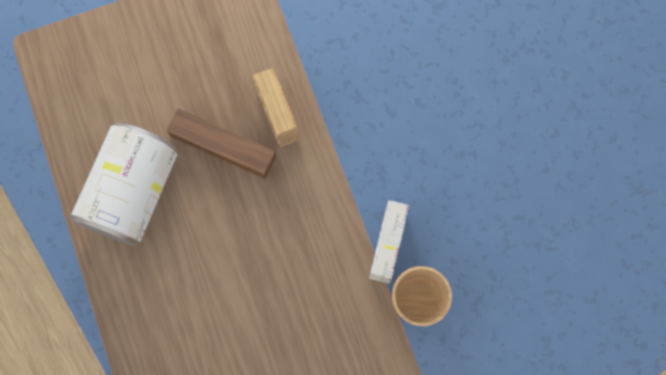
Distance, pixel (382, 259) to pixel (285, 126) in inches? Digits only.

6.8

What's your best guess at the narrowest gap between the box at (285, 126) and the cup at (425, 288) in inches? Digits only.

7.4

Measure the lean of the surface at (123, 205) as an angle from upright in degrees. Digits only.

62

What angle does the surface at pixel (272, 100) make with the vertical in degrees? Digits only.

90

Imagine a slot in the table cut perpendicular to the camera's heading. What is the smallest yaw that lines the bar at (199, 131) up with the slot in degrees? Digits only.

24

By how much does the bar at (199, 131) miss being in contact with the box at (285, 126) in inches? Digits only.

0.4

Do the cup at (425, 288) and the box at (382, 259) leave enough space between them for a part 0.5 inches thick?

Nope

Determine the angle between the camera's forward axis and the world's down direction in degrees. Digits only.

13

